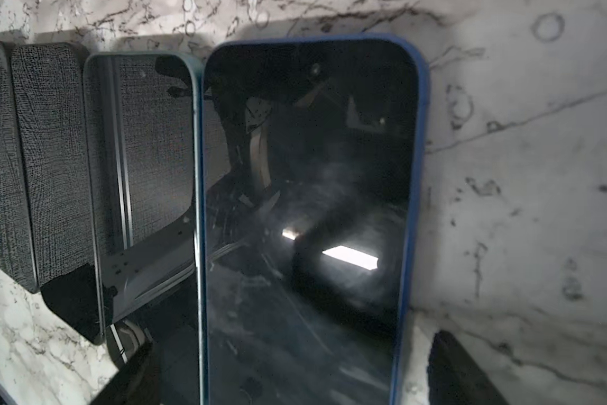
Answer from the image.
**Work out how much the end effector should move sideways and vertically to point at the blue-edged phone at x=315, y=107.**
12 mm to the right; 57 mm up.

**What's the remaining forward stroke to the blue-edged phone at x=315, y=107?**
31 mm.

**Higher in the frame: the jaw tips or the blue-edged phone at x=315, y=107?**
The blue-edged phone at x=315, y=107.

